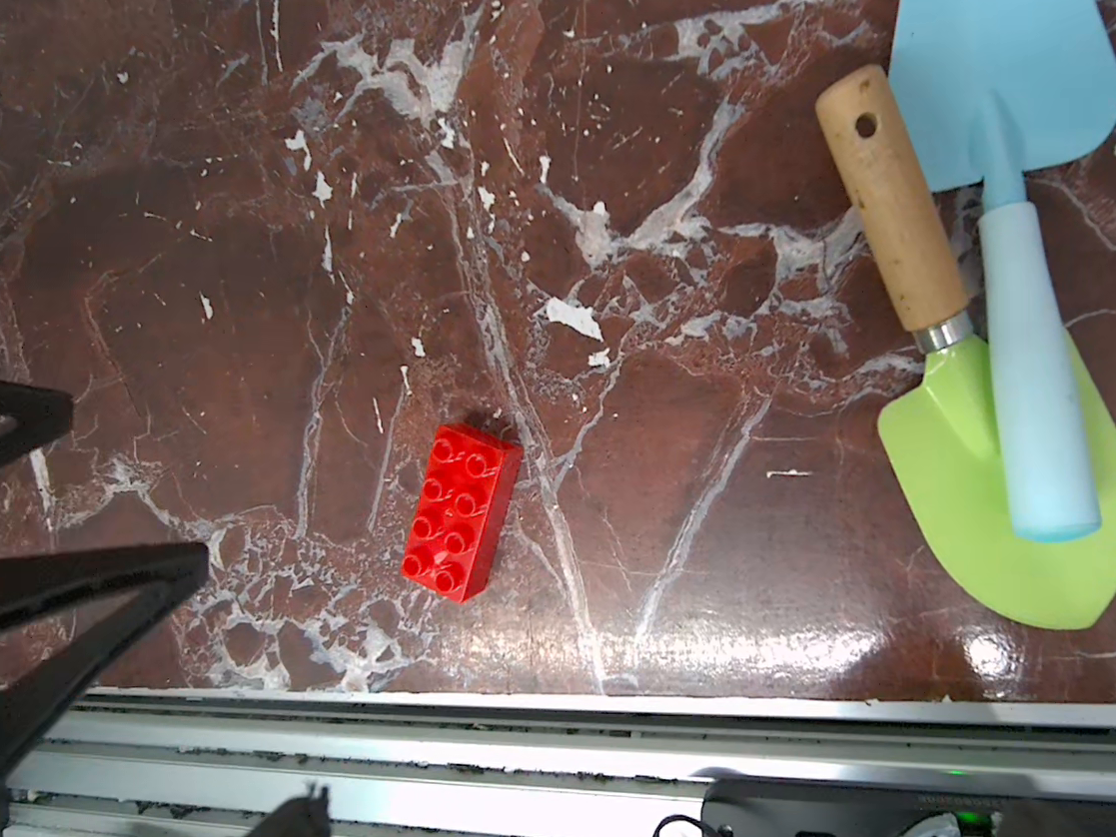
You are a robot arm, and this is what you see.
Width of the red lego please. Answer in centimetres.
3.6

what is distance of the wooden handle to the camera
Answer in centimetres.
21.2

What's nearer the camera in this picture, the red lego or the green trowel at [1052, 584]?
green trowel

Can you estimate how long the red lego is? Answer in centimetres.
6.5

